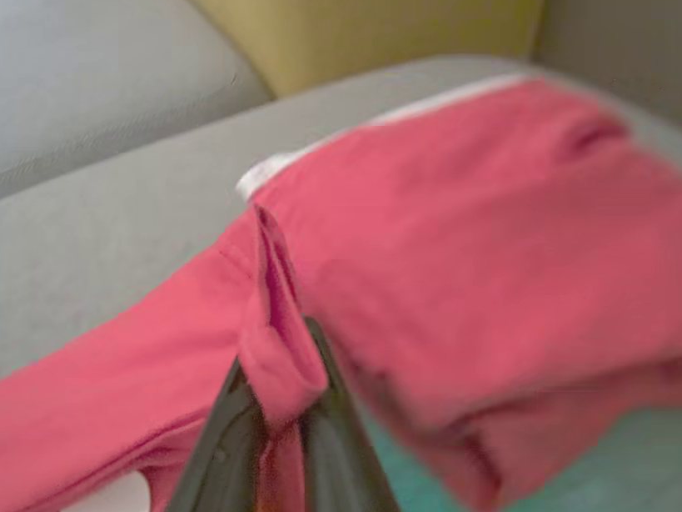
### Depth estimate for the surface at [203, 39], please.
Approximately 56.3 cm.

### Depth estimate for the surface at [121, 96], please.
Approximately 44.7 cm.

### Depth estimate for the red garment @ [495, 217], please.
Approximately 15.7 cm.

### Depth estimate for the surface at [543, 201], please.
Approximately 16.2 cm.

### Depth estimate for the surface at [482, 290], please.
Approximately 13.9 cm.

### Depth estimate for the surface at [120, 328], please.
Approximately 14.6 cm.

